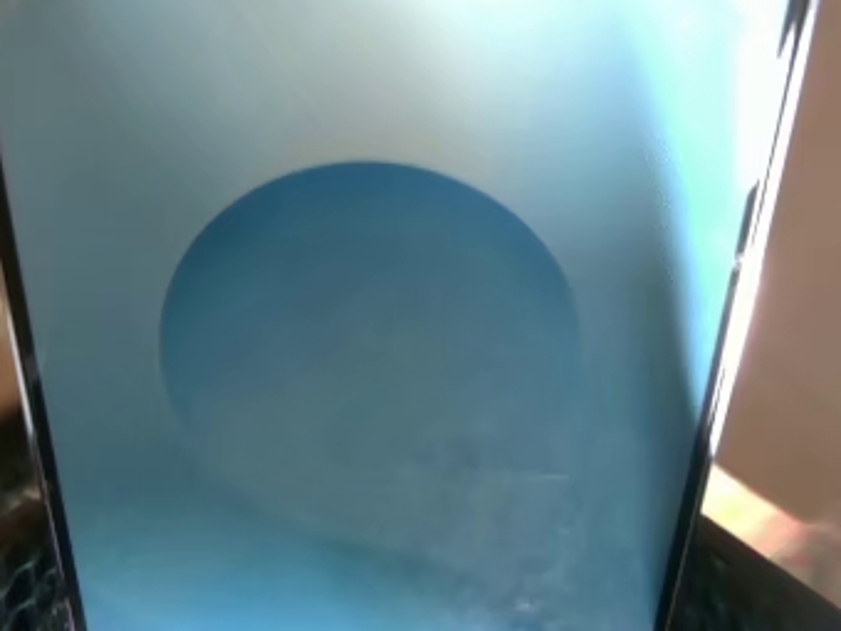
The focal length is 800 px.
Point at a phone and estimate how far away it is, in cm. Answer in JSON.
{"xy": [384, 60], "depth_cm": 6.7}
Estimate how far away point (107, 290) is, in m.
0.075
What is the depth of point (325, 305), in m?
0.076
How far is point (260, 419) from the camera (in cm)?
8.1
